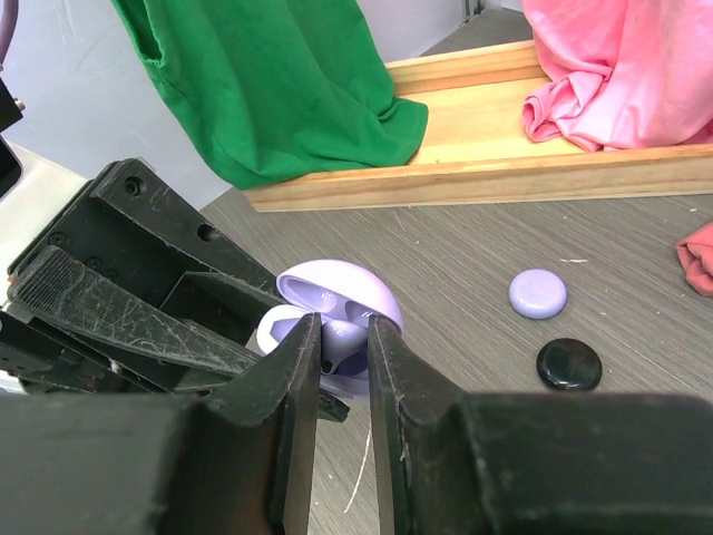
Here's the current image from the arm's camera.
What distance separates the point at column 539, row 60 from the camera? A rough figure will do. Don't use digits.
fifty-five centimetres
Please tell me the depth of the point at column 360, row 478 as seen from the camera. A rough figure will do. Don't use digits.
thirty-six centimetres
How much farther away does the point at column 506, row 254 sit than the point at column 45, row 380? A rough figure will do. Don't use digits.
thirteen centimetres
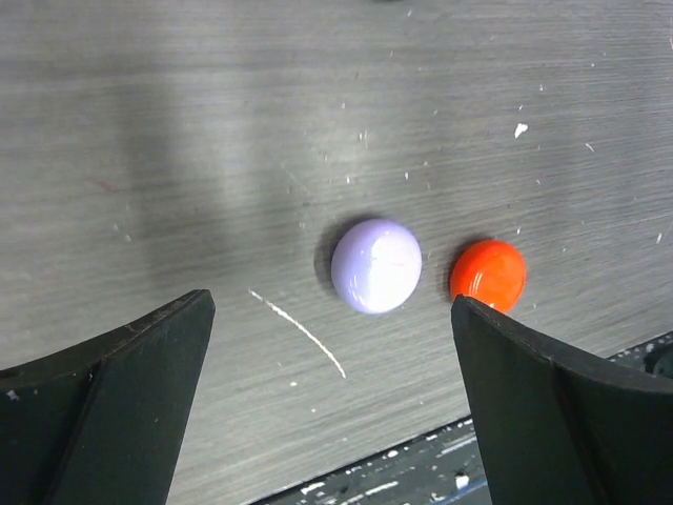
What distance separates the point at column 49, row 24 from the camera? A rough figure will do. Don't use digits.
fifteen centimetres
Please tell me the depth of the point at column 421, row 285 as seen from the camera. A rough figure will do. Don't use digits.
twenty-four centimetres
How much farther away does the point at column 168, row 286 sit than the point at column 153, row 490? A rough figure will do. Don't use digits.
eight centimetres
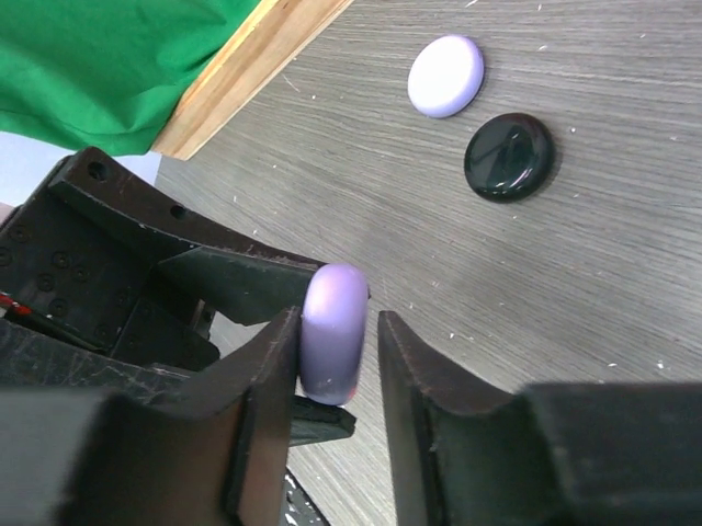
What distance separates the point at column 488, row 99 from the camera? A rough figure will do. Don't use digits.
twenty-six centimetres
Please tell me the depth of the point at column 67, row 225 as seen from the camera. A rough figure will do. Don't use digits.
fifteen centimetres
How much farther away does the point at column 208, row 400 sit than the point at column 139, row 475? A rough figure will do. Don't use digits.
three centimetres
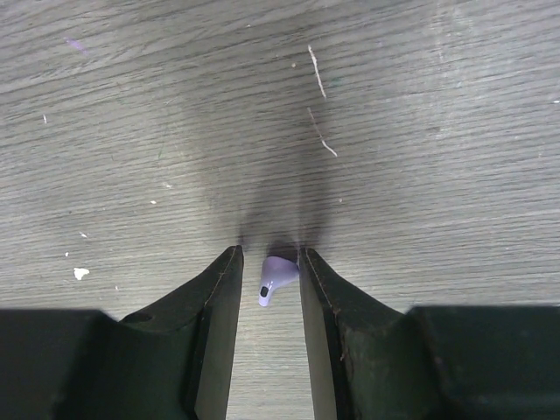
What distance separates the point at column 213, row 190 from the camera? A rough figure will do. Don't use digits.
fourteen centimetres
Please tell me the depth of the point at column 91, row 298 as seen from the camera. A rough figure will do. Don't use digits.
nineteen centimetres
